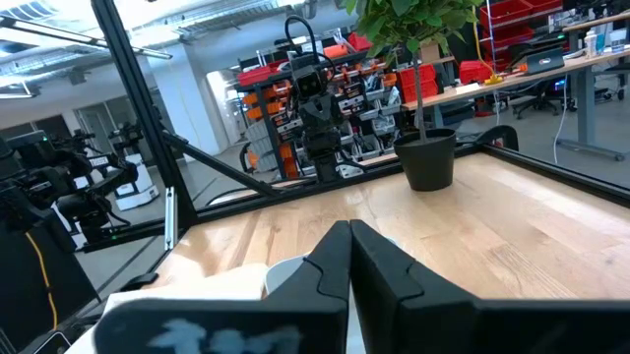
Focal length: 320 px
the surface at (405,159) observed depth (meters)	0.610
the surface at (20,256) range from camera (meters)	2.035
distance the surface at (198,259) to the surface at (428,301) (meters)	0.607
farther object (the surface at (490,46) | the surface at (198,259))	surface at (490,46)
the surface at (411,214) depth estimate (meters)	0.544
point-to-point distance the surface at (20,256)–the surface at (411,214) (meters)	2.597
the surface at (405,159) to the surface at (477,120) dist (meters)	3.888
